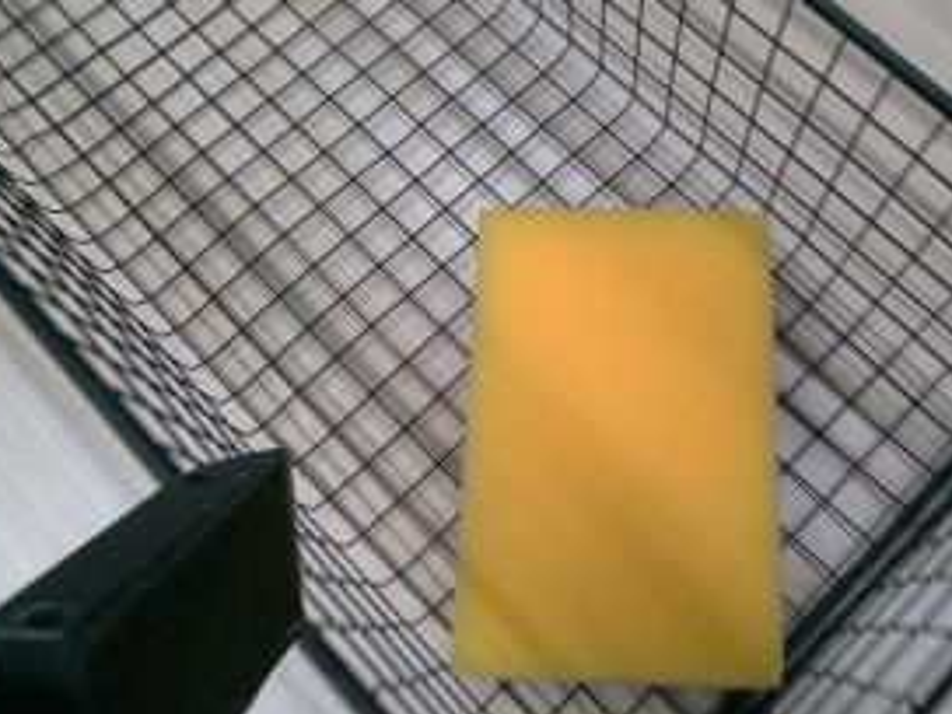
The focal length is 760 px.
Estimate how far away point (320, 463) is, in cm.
20.1
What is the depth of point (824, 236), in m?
0.217
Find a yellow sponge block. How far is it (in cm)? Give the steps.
Pixel: (621, 516)
Opposite edges: (619, 211), (619, 680)
Size in pixels = 680 − 211 = 469 px
Real size ≈ 9.9 cm
Distance = focal length × real size / size in pixels = 760 × 9.9 / 469 = 16.0 cm
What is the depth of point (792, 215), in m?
0.218
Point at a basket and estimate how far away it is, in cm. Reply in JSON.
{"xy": [208, 169], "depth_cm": 22.4}
